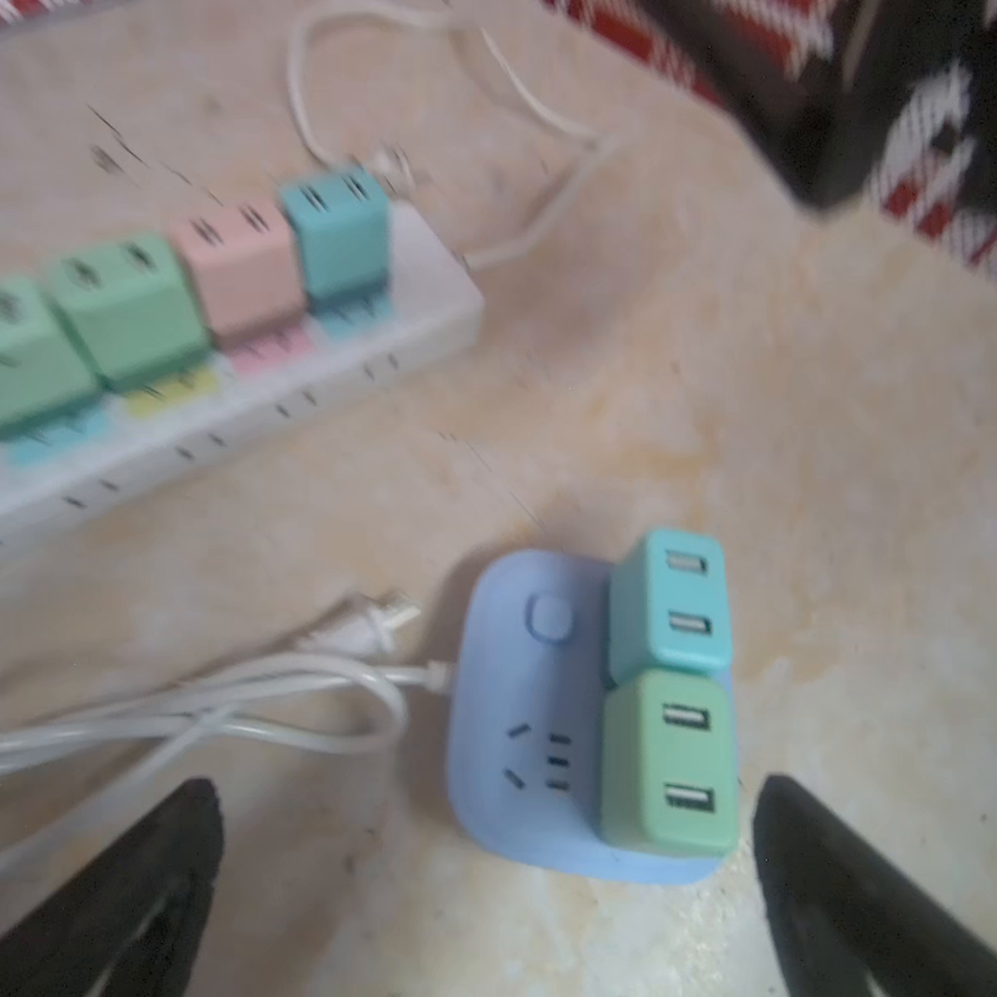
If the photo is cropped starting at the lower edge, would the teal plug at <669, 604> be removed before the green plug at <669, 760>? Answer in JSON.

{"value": "no"}

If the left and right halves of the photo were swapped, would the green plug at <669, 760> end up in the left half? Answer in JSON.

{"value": "yes"}

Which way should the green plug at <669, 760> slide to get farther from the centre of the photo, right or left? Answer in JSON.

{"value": "right"}

